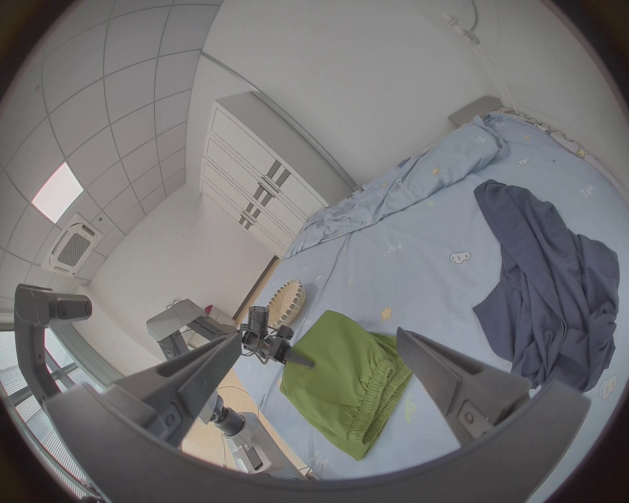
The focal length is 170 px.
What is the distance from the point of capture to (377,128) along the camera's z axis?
126.4 centimetres

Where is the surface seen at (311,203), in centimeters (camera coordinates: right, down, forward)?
(-2.8, -48.2, 165.1)

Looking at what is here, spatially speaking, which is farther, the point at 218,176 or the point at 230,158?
the point at 218,176

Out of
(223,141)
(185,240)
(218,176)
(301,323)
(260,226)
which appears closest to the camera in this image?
(301,323)

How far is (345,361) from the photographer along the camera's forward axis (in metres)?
0.323

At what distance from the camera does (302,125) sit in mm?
1520

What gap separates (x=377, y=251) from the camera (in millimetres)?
620

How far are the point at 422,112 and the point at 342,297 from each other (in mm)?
1558

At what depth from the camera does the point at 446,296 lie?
0.310m

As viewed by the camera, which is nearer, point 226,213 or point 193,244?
point 226,213

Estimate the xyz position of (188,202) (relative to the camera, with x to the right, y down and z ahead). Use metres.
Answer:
(-2.875, -1.131, 3.283)

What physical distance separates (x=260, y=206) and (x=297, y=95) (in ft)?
4.241

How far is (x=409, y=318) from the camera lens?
0.349 m

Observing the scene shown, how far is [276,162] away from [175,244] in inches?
122.89

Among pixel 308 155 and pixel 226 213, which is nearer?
pixel 308 155

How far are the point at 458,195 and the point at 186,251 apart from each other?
4.168 meters

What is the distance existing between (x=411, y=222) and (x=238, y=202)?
2.161 metres

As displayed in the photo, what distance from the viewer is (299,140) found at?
5.139 feet

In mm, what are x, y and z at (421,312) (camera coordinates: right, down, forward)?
(246, 137, 334)

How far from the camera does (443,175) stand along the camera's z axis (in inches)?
20.04

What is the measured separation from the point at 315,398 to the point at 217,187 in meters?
2.556

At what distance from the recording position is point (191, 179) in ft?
10.302

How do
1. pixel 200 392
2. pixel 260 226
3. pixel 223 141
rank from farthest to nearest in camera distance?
pixel 260 226
pixel 223 141
pixel 200 392
